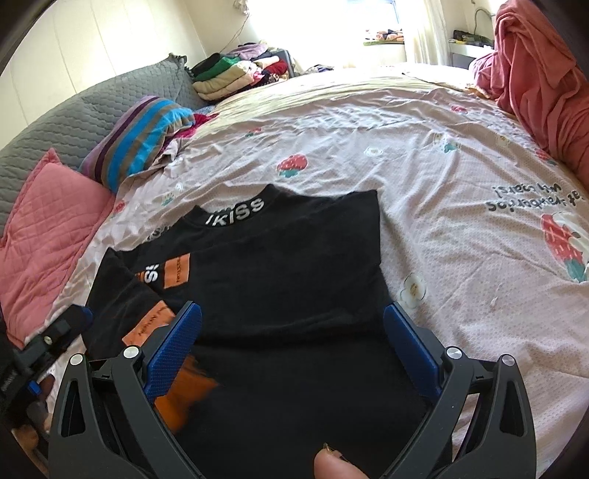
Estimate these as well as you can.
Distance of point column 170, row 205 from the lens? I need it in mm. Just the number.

420

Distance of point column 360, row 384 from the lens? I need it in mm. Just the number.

133

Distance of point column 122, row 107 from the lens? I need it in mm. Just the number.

807

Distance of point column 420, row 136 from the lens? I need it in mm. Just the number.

348

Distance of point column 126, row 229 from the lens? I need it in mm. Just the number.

418

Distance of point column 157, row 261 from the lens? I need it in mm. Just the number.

298

